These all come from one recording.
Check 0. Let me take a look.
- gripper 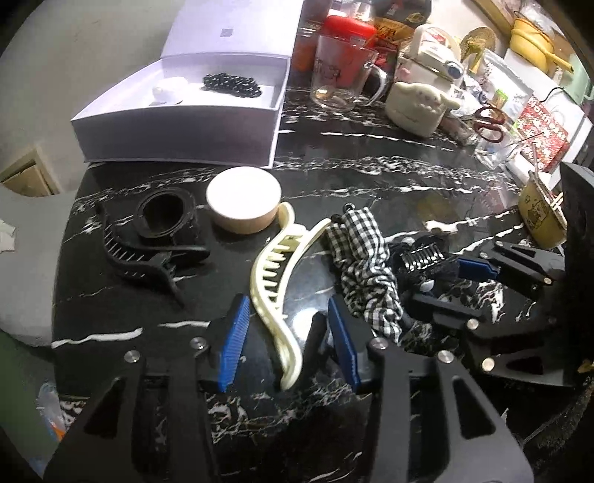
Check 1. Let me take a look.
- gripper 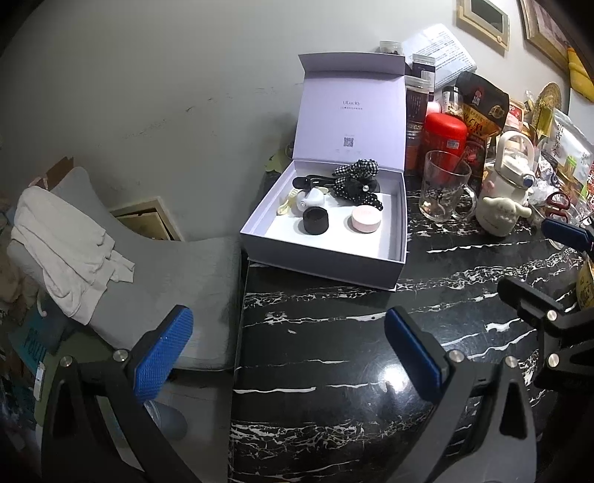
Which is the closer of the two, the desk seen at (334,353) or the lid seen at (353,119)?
the desk

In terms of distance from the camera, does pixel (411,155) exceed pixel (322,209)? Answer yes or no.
yes

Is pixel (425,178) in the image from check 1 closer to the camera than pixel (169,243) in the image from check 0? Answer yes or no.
no

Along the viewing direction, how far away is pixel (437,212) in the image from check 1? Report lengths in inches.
13.5 inches

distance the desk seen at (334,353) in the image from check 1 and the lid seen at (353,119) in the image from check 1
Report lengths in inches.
16.3 inches

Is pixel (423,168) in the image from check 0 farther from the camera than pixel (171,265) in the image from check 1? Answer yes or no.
no

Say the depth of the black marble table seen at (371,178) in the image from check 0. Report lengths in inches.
8.6 inches

